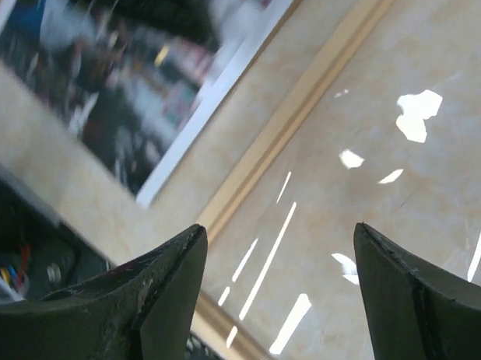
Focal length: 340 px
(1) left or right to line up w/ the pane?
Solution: right
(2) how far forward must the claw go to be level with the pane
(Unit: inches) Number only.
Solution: 4.9
